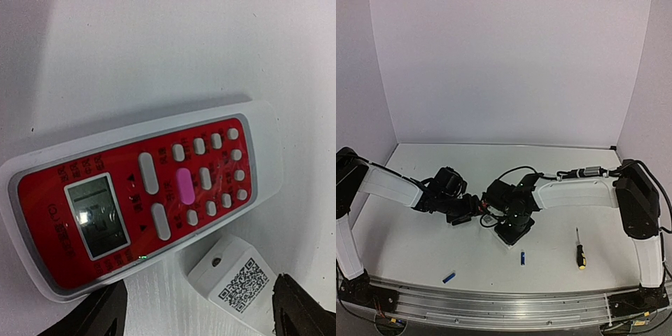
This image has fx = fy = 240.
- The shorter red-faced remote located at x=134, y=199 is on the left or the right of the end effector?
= left
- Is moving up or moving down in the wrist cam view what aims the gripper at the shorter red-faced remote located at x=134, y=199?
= up
